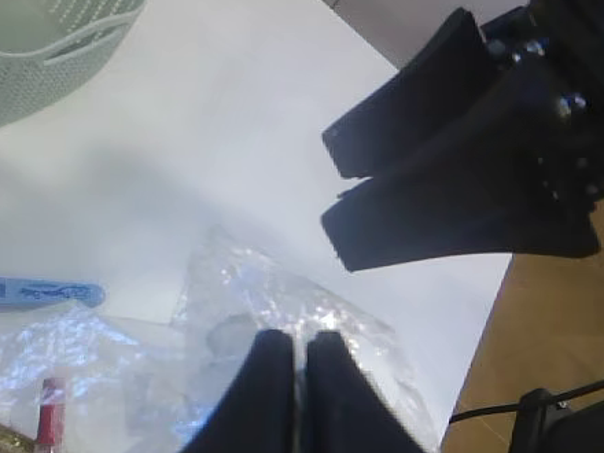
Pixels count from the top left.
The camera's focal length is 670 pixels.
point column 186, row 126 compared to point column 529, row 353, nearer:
point column 186, row 126
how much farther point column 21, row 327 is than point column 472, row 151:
199 mm
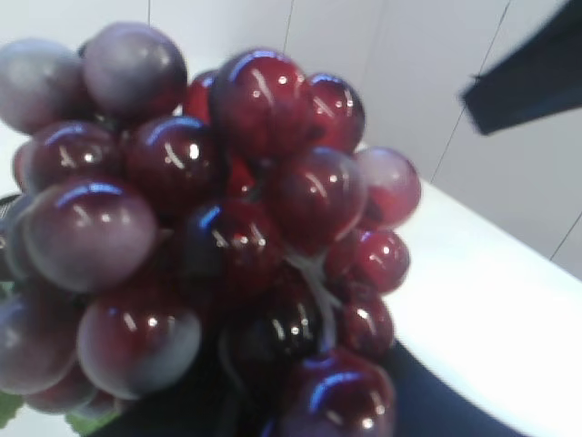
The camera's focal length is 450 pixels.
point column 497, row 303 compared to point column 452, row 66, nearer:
point column 497, row 303
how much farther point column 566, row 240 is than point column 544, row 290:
494 mm
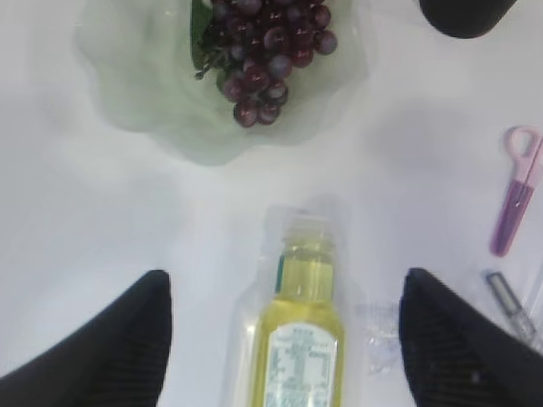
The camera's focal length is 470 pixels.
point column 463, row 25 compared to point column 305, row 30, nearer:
point column 305, row 30
